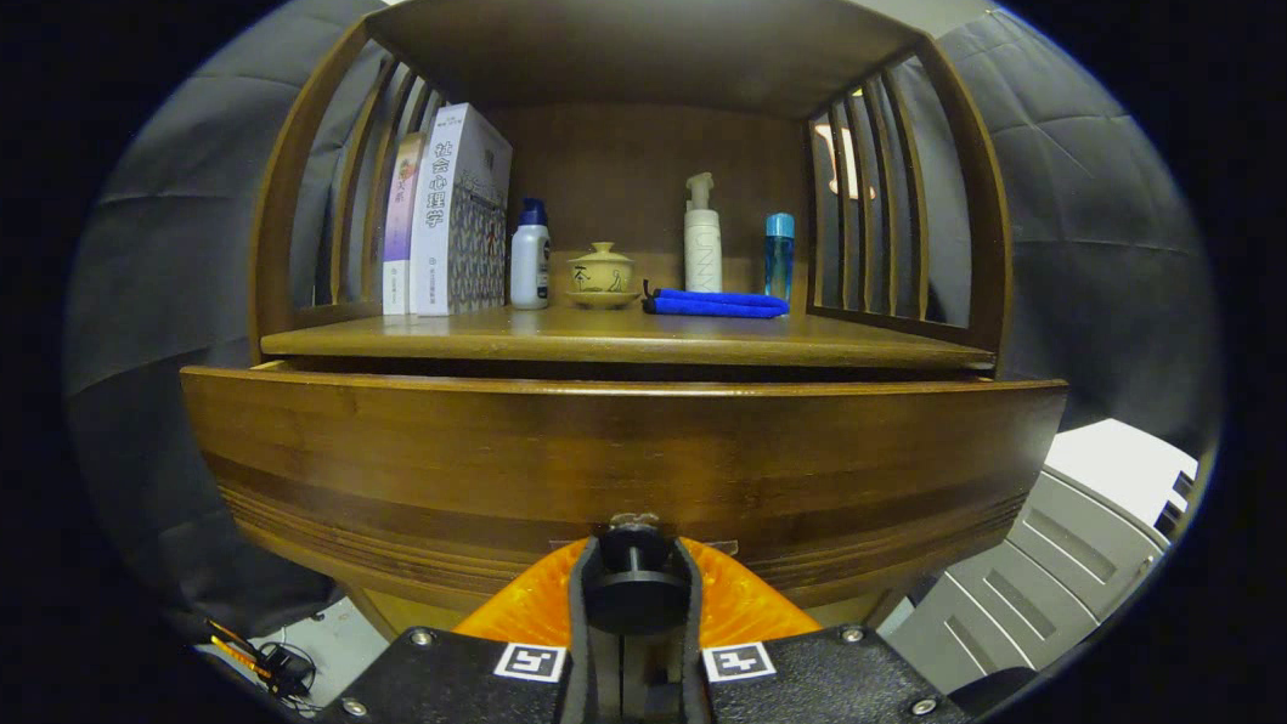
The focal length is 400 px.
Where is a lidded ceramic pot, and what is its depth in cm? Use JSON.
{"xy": [600, 275], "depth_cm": 39.2}
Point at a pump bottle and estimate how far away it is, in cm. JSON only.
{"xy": [704, 238], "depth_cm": 41.5}
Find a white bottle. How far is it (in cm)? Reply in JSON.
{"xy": [528, 255], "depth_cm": 37.3}
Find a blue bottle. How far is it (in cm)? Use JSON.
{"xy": [777, 255], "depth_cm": 41.2}
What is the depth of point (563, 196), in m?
0.471
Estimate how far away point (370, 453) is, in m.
0.137
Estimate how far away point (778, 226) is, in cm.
39.7
